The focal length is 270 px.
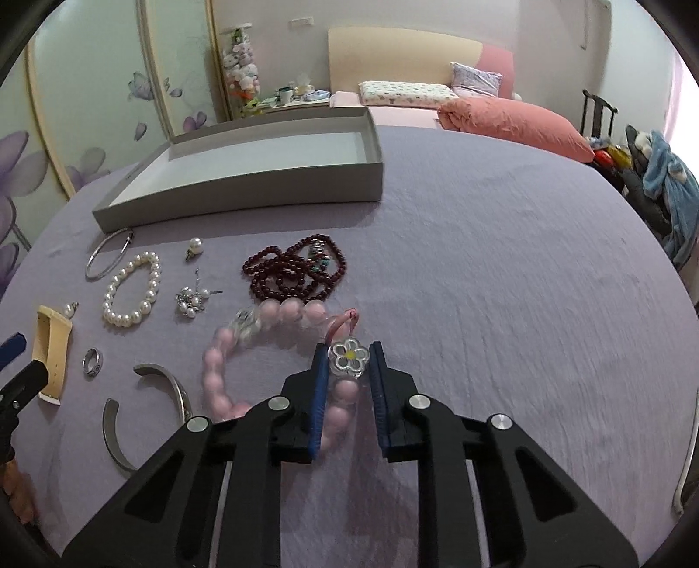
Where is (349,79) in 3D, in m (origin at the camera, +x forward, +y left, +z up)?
(1.606, -0.002, 1.534)

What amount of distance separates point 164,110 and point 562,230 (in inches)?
69.15

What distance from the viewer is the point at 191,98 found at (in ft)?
4.069

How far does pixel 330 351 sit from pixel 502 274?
0.123 metres

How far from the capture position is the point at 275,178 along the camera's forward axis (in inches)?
7.53

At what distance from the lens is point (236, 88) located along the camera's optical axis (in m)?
1.508

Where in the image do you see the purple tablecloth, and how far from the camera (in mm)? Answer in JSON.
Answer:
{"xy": [502, 271], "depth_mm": 162}

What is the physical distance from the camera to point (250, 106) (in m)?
1.615

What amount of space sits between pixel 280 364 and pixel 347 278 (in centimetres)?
6.5

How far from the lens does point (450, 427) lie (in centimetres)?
6.3

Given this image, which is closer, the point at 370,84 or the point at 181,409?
the point at 181,409

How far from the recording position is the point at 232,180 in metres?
0.190

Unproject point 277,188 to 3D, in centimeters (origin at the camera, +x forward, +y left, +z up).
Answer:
(19.9, 5.7, 7.5)

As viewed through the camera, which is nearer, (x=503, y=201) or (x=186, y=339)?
(x=186, y=339)

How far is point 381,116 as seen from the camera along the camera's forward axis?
1.278 m

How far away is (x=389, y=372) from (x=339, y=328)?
4.9 cm

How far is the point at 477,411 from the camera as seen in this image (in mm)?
108

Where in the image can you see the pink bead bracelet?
(245, 349)

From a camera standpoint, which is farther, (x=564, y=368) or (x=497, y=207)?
(x=497, y=207)
